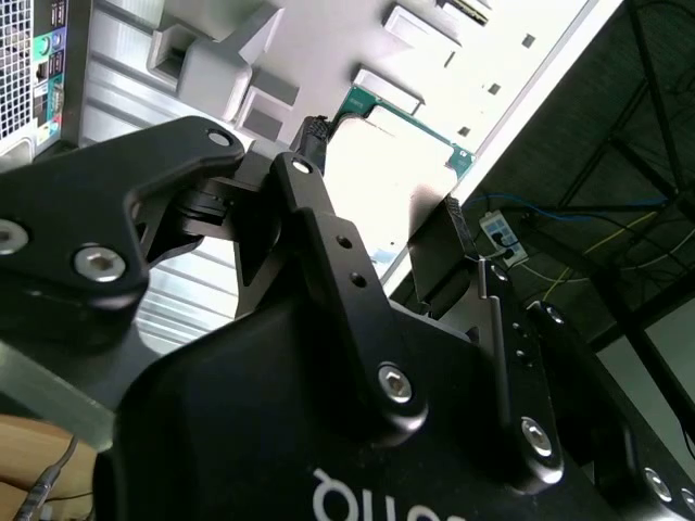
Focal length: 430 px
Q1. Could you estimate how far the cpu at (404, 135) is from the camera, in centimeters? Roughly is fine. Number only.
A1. 14

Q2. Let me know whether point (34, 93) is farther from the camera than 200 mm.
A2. yes

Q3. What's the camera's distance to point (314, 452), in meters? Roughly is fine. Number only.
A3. 0.06

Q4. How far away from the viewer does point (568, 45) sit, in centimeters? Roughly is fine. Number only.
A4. 32

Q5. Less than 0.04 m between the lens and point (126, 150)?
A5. no

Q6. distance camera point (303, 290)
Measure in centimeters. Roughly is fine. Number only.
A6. 9

